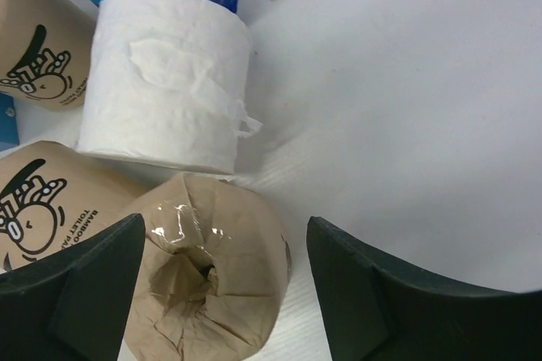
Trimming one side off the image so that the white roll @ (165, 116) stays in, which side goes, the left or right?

Right.

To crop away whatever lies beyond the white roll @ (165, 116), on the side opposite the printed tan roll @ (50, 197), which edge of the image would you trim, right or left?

Right.

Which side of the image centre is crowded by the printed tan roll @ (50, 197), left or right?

Left.

